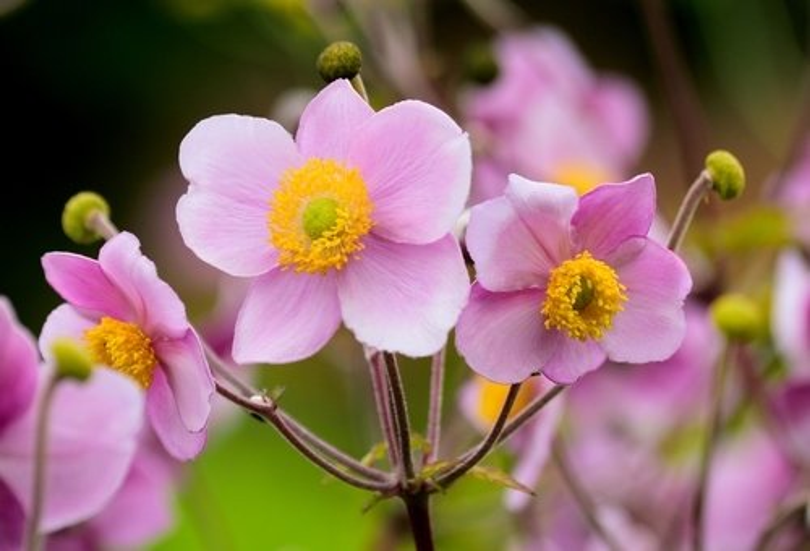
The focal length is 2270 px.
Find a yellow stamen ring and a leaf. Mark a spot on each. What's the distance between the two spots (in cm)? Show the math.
Yellow stamen ring: pixel (319, 216), depth ≈ 42.8 cm
Leaf: pixel (499, 478), depth ≈ 41.5 cm
Gap across the image ≈ 5.9 cm
Depth gap = 42.8 − 41.5 = 1.3 cm
Distance = √(gap across the image² + depth gap²) = √(5.9² + 1.3²) = 6.0 cm
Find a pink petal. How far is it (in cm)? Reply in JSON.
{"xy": [413, 170], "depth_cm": 42.2}
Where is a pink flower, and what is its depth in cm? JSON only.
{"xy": [332, 222], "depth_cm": 43.2}
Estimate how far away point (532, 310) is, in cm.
42.1
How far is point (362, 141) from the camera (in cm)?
42.4
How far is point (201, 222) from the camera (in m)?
0.428
